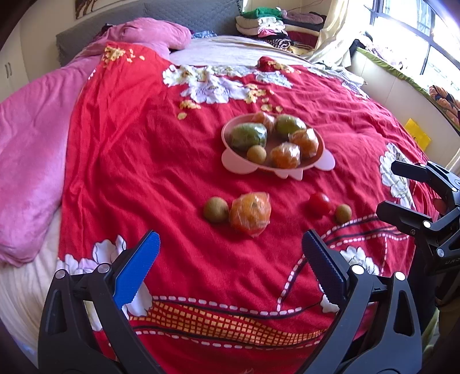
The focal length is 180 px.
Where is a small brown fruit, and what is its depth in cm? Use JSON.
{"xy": [215, 209], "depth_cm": 17.4}
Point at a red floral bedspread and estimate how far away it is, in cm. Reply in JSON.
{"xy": [144, 172], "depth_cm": 22.1}
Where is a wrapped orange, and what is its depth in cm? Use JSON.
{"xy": [250, 213], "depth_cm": 16.0}
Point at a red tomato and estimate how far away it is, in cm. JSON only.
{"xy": [319, 203], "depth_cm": 18.6}
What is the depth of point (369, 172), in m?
0.223
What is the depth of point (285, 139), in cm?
26.2
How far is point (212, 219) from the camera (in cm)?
17.4
